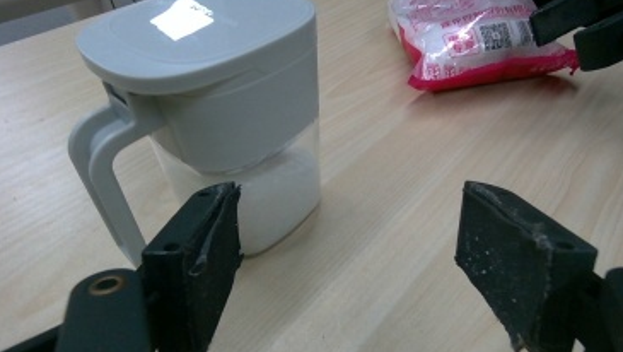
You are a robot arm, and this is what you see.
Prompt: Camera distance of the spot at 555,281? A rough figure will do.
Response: Roughly 7 cm.

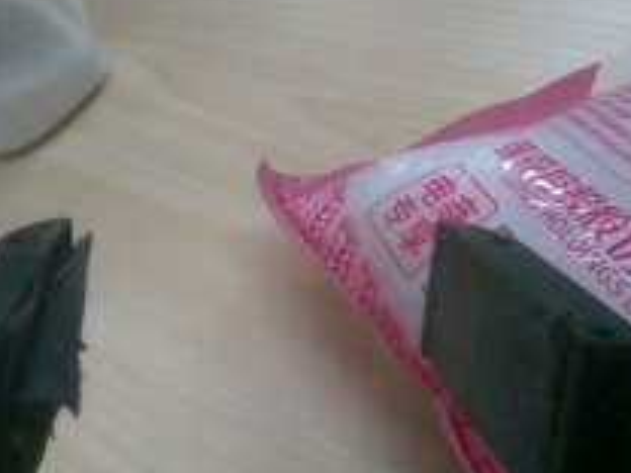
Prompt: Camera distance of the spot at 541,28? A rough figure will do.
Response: Roughly 26 cm.

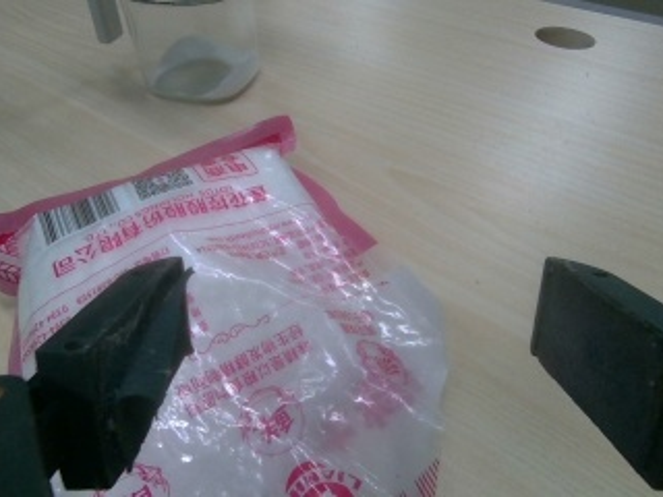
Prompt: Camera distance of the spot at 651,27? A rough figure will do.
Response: Roughly 40 cm.

